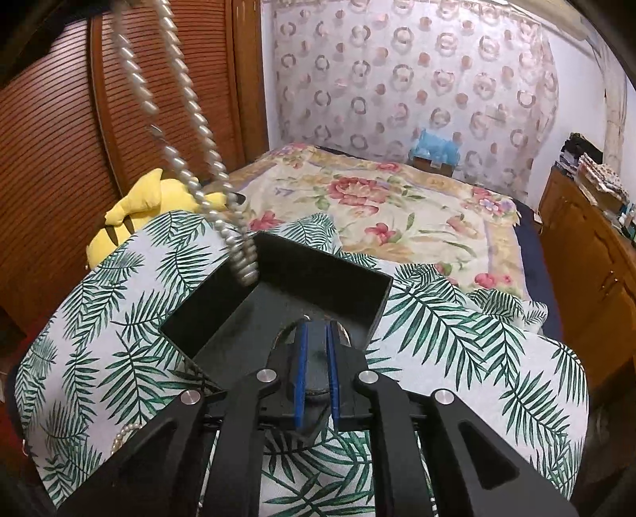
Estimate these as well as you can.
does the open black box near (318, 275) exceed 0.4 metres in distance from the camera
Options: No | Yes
No
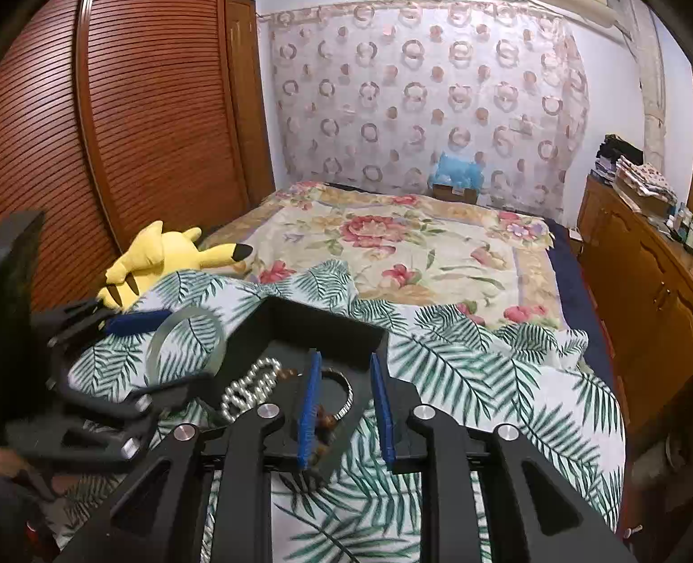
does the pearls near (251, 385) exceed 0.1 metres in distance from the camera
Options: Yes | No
Yes
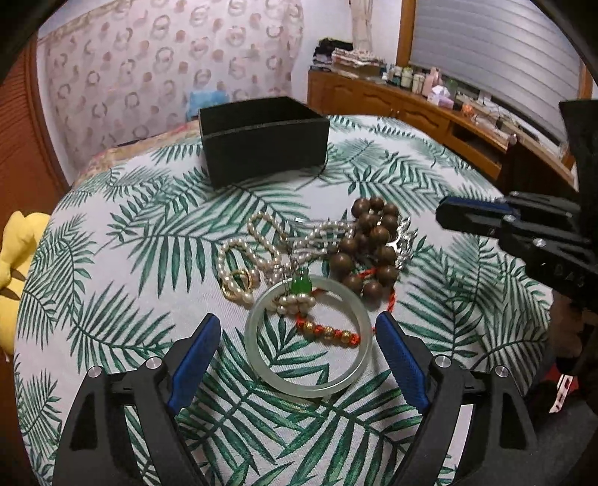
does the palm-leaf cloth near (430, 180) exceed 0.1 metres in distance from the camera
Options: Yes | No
Yes
